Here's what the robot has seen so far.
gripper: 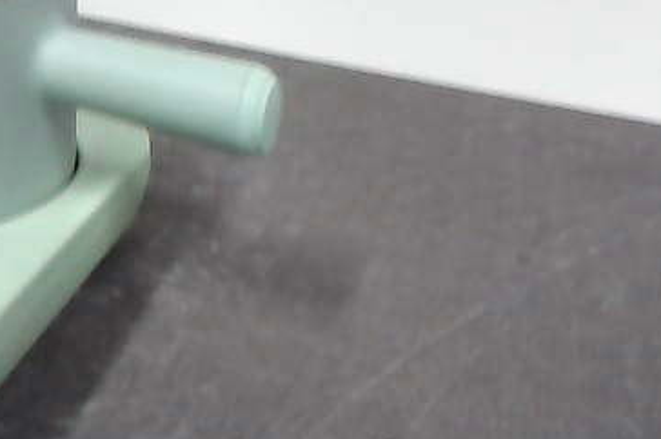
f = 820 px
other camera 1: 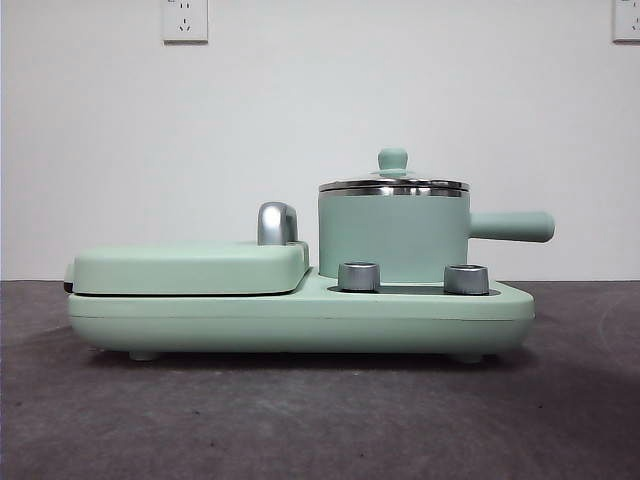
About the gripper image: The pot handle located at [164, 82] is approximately 3.0 centimeters in width.
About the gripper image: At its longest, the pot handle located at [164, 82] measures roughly 8.6 centimeters.
